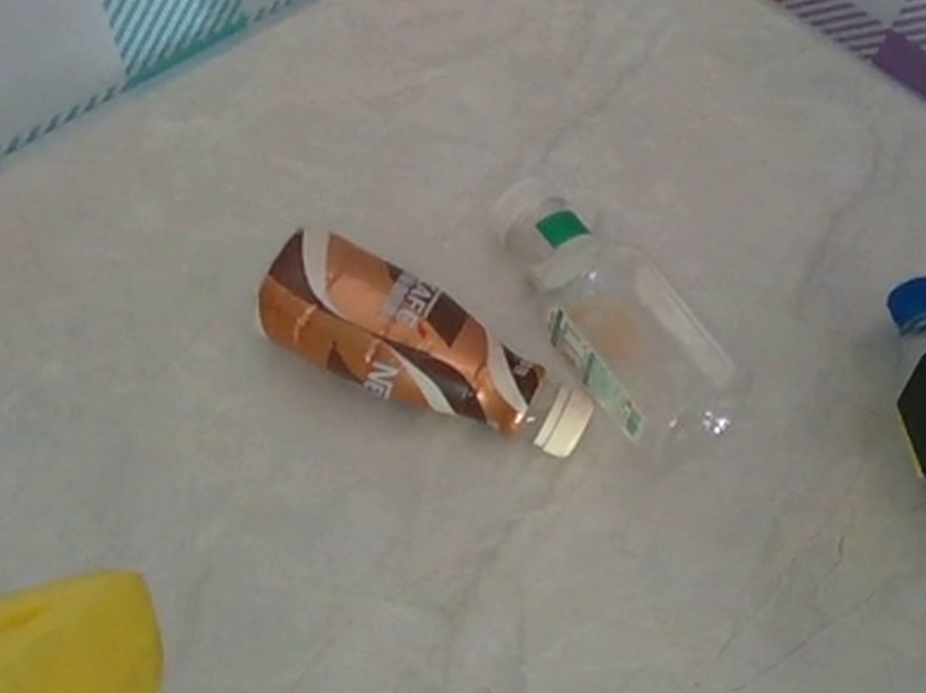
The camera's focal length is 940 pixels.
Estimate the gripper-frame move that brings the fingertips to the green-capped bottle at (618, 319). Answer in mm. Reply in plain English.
Move the gripper 32 mm to the right, 158 mm down and 347 mm forward.
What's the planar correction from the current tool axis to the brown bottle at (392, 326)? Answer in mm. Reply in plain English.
The in-plane displacement from the gripper axis to the brown bottle at (392, 326) amounts to 75 mm to the left and 138 mm down.
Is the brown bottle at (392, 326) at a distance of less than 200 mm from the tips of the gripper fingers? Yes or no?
no
